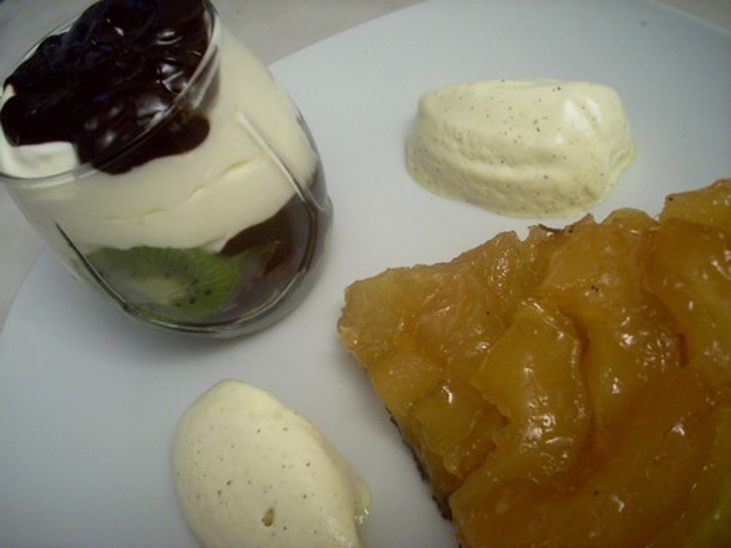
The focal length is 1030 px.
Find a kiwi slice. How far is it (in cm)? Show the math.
Location: (173, 279)
Opposite edges: (97, 274), (259, 274)
Span in pixels = 259 − 97 = 162 px
Actual span ≈ 4.1 cm
Distance = focal length × actual span / span in pixels = 1030 × 4.1 / 162 = 26.1 cm
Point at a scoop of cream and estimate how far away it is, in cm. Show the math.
Location: (521, 145)
Opposite edges: (407, 145), (632, 145)
Span in pixels = 632 − 407 = 225 px
Actual span ≈ 6.4 cm
Distance = focal length × actual span / span in pixels = 1030 × 6.4 / 225 = 29.3 cm
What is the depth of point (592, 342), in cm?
23.1
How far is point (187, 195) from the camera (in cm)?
24.0
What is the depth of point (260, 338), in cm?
29.2
